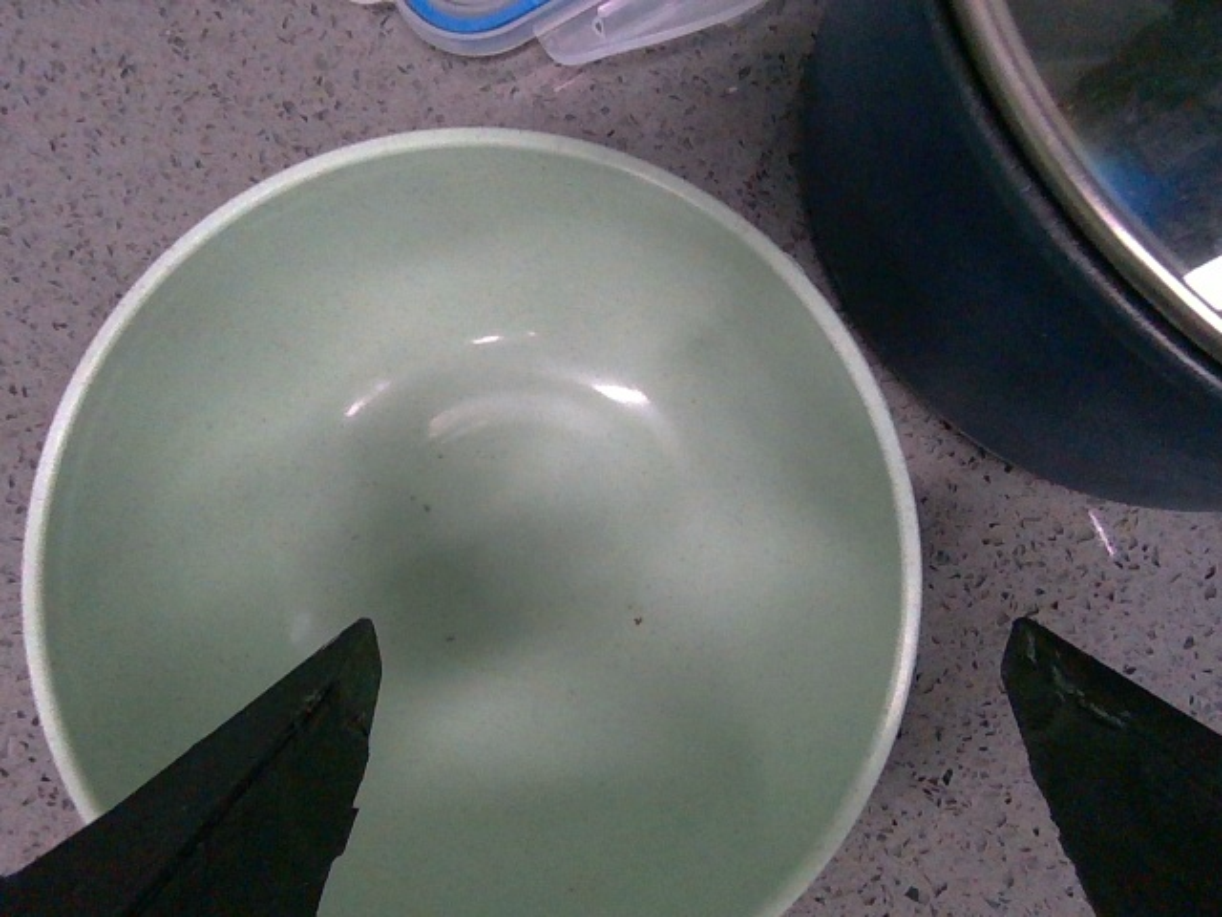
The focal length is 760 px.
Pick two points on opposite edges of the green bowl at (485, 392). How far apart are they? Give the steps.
Actual size ≈ 12.8 cm
Edges: (31, 523), (915, 523)
Size in pixels = 915 - 31 = 884 px
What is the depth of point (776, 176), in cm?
17.6
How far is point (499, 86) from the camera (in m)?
0.18
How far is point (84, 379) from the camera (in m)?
0.11
